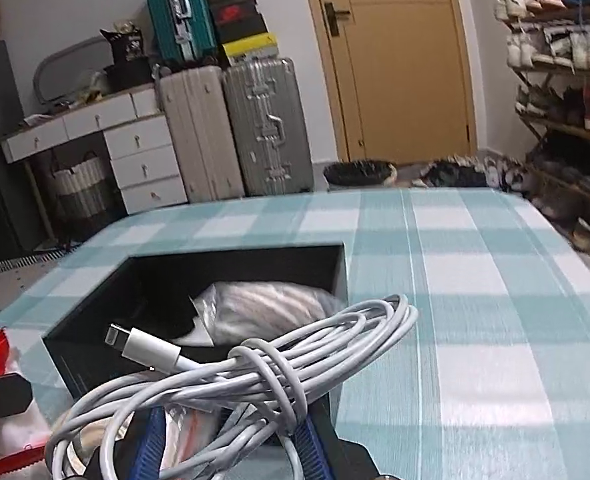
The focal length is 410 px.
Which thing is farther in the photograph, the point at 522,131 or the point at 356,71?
the point at 356,71

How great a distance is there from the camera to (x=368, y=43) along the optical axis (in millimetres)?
2253

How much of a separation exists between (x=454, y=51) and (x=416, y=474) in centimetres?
266.1

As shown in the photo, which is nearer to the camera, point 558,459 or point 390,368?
point 558,459

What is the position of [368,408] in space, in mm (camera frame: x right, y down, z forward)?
(47, 101, 234)

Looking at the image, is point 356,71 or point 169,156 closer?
point 169,156

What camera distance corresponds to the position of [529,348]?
260mm

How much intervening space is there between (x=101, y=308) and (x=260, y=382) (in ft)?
0.704

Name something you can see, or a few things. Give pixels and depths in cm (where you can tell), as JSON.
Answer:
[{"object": "coiled white charging cable", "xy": [244, 376]}, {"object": "teal checked bedspread", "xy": [511, 316], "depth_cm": 30.0}]

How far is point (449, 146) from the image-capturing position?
2525 mm

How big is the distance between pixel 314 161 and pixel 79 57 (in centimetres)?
158.1

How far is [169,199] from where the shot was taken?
207.0 cm

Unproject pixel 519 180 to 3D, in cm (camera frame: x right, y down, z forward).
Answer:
(108.9, -32.4, 175.6)

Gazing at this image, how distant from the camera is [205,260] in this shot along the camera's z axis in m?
0.305

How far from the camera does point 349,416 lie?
0.230 metres

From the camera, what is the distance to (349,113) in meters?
2.427

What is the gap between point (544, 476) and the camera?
164 mm

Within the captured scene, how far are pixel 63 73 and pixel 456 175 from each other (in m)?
2.276
